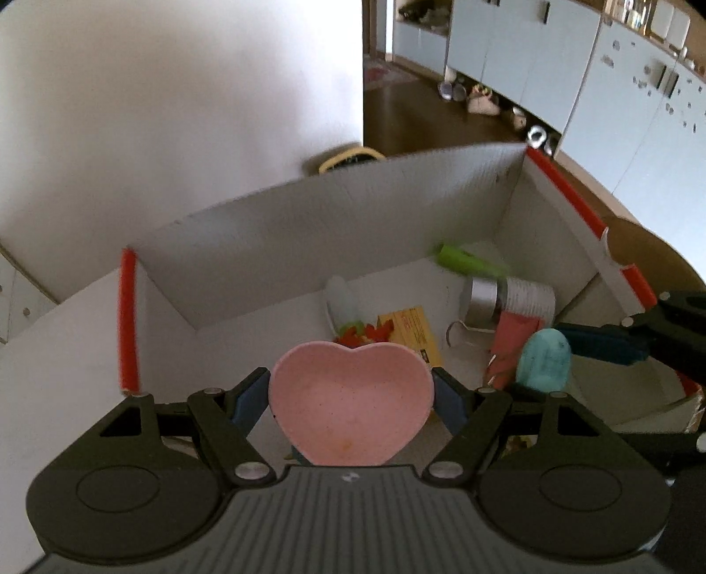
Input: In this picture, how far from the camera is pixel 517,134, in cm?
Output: 169.9 cm
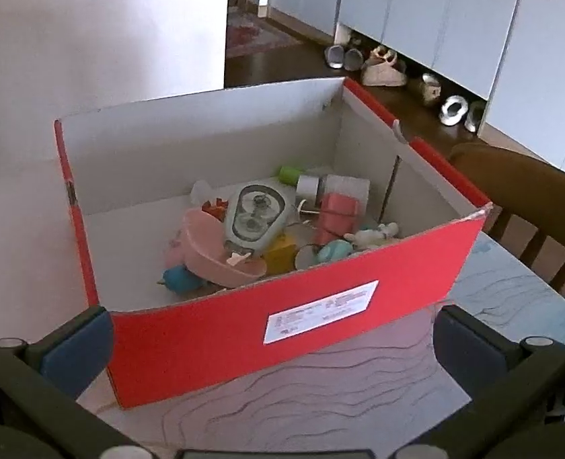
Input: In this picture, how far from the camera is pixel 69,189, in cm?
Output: 31.9 cm
